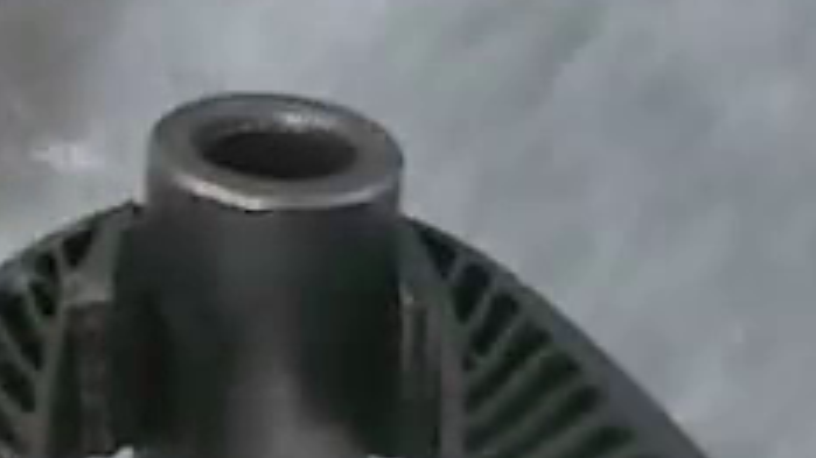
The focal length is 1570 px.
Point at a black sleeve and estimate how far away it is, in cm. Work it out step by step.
Pixel: (264, 375)
Edges: (108, 378), (416, 328)
Apparent span = sqrt((416 - 108)**2 + (378 - 328)**2) = 312 px
True span ~ 2.2 cm
Depth = focal length * true span / apparent span = 1570 * 2.2 / 312 = 11.1 cm
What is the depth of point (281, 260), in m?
0.107
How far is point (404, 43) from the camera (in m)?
0.207
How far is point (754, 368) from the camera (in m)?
0.206
